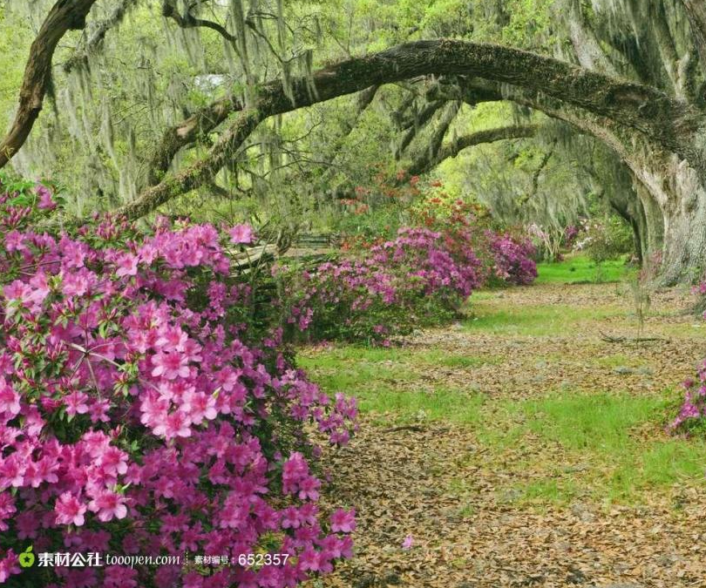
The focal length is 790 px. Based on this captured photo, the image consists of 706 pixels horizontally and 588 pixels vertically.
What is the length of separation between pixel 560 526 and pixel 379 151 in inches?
547

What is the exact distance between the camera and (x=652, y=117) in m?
9.57

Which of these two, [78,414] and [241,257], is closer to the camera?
[78,414]

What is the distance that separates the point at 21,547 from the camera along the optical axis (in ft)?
8.31

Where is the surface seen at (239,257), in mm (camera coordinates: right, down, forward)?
(-655, -211, 4579)

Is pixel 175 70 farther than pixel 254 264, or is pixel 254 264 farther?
pixel 175 70

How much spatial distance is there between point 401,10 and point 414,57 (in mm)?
9375

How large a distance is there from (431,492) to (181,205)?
6.94m

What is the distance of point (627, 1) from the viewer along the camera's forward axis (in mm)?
12680

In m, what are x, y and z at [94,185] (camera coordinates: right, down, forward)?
(-4.64, -1.94, 14.30)

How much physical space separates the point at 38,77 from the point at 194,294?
3.00 metres

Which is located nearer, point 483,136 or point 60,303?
point 60,303

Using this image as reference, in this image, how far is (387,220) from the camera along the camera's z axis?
48.8ft

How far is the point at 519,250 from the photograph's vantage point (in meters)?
23.5

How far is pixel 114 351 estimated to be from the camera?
8.40 feet

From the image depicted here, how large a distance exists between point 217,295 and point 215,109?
6.25m

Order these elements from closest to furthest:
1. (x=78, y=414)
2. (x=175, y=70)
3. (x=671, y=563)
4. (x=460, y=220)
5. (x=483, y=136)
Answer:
(x=78, y=414), (x=671, y=563), (x=175, y=70), (x=460, y=220), (x=483, y=136)

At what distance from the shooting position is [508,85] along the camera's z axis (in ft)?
37.1

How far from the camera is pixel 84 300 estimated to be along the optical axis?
2.64m

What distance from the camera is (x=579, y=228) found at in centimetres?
3584

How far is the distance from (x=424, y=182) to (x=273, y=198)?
884 centimetres

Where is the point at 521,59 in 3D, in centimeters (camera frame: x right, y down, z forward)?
(197, -274, 927)

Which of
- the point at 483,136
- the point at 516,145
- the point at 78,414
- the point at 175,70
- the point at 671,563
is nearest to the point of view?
the point at 78,414
